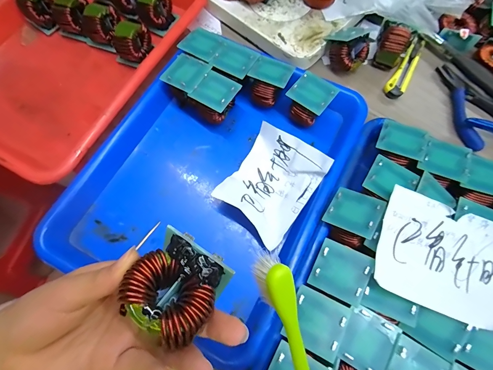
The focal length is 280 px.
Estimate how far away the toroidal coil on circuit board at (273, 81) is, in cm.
35.9
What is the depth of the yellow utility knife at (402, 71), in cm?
38.6
